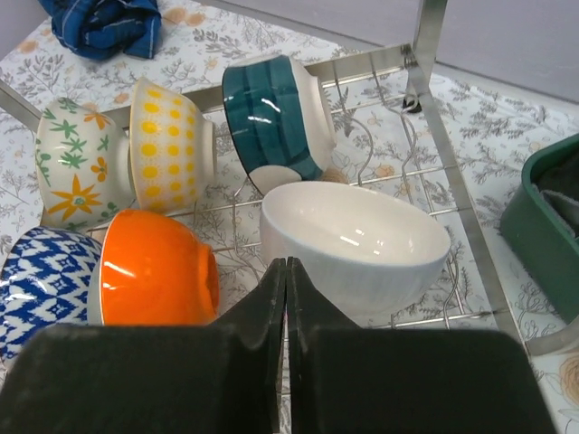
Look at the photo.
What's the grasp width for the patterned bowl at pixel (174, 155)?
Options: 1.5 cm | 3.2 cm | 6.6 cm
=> 6.6 cm
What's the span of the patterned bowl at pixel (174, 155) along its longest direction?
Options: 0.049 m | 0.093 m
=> 0.093 m
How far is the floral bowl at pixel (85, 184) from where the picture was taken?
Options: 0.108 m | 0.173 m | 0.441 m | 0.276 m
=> 0.276 m
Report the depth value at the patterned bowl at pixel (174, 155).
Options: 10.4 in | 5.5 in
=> 10.4 in
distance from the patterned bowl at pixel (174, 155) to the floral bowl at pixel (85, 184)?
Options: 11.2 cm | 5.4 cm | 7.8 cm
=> 7.8 cm
